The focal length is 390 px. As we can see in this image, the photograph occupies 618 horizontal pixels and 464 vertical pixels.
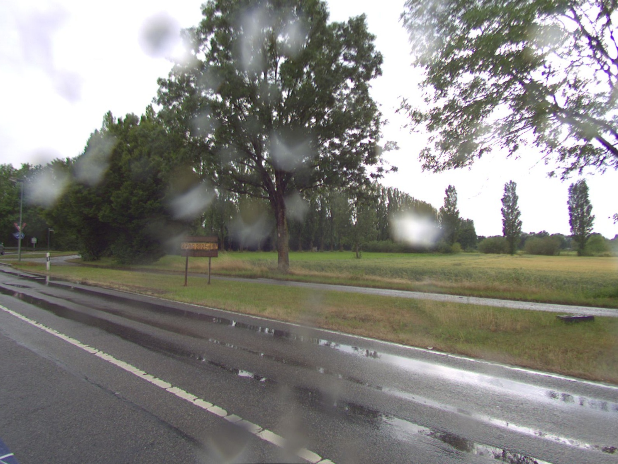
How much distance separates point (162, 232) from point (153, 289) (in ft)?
43.2

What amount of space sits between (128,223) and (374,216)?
3942 cm

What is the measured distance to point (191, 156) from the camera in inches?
730

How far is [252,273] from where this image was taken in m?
19.5

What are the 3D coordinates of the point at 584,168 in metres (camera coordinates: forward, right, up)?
(17.09, 11.49, 2.58)

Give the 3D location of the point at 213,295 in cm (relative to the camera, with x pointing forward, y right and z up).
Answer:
(1129, -285, -183)

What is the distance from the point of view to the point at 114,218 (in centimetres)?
2431

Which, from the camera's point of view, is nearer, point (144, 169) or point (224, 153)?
point (224, 153)

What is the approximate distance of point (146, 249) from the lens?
25454 millimetres

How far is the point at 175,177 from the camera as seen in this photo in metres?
20.0

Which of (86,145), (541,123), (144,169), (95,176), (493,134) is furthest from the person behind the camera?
(86,145)

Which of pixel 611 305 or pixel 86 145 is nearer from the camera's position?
pixel 611 305

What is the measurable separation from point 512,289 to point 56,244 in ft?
253

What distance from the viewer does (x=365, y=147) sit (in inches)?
704

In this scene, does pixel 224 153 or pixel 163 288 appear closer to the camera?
pixel 163 288

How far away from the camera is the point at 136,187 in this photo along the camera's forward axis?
81.3ft

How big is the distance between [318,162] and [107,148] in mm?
15714

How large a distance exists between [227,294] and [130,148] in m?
17.9

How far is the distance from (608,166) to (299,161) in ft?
44.7

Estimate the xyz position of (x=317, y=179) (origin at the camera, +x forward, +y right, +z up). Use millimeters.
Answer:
(17561, 353, 2317)

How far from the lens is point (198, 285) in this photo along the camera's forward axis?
14206mm

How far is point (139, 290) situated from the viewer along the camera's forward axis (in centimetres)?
1211

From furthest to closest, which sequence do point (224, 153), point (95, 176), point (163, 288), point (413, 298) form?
1. point (95, 176)
2. point (224, 153)
3. point (163, 288)
4. point (413, 298)
